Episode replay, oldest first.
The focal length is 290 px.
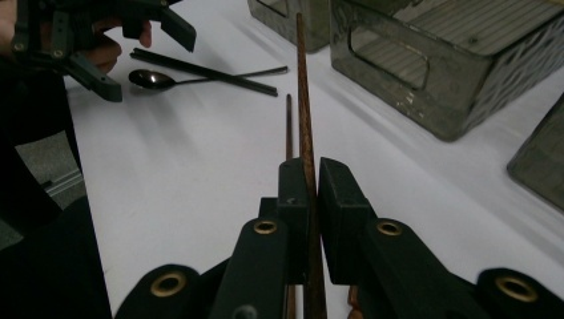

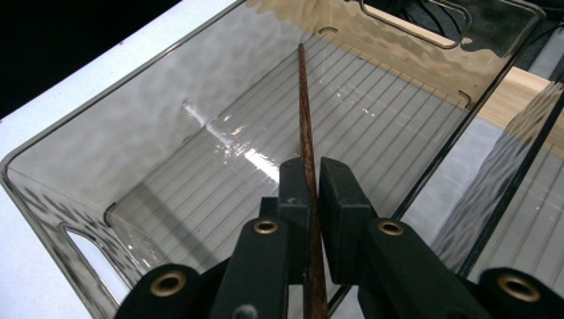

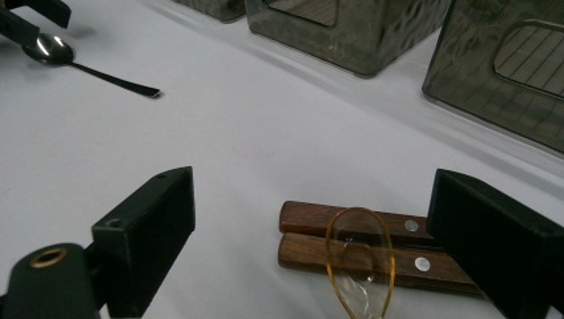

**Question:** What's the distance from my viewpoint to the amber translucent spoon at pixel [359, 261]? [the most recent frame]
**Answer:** Approximately 12.4 cm.

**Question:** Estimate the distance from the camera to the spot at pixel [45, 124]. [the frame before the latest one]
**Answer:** I'd estimate 24.8 cm.

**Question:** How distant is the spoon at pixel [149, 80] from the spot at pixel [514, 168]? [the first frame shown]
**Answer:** Around 34.9 cm.

